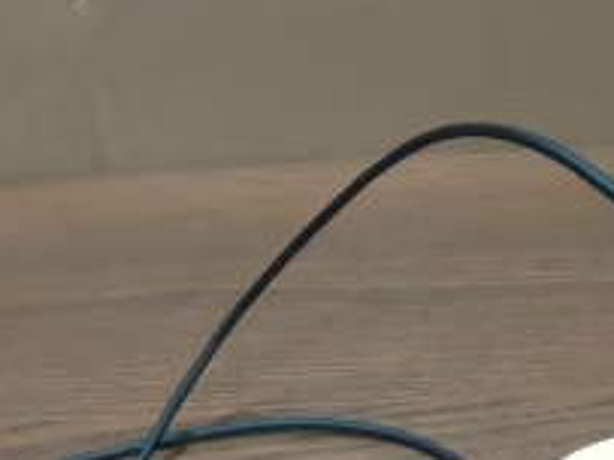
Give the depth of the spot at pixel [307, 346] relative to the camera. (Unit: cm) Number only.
45.7
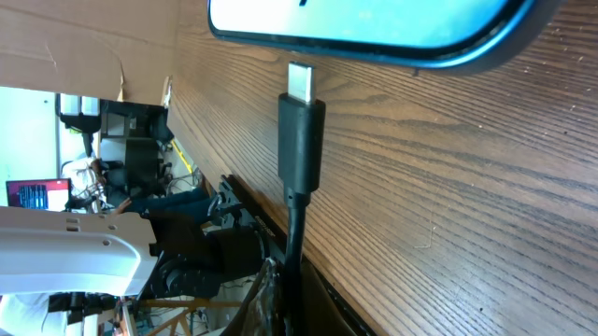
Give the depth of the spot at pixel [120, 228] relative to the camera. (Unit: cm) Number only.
27.5
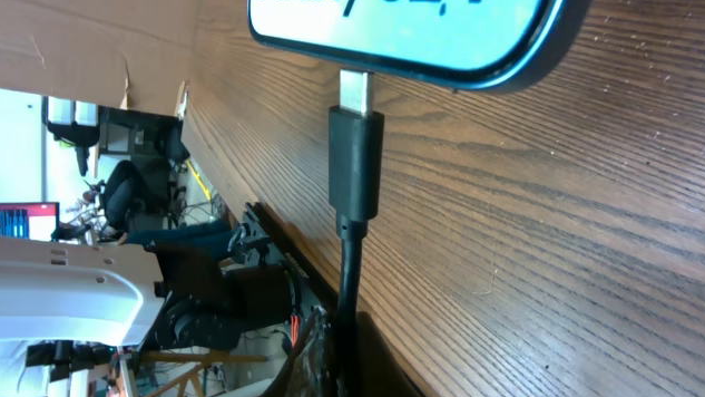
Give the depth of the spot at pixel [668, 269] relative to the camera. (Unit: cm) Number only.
17.4
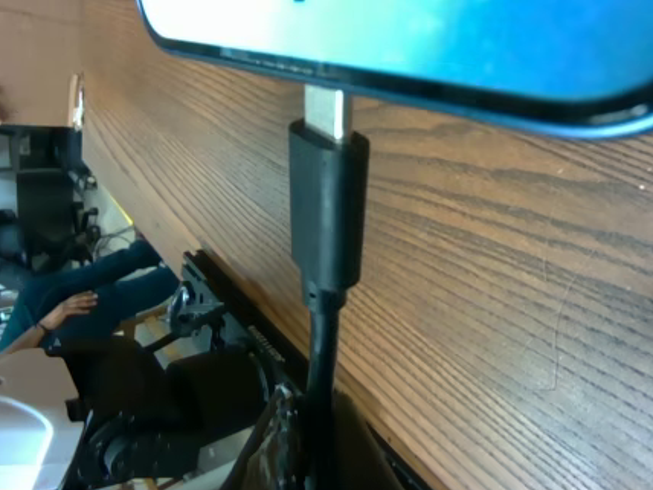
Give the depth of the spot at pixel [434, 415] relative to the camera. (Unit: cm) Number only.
28.8
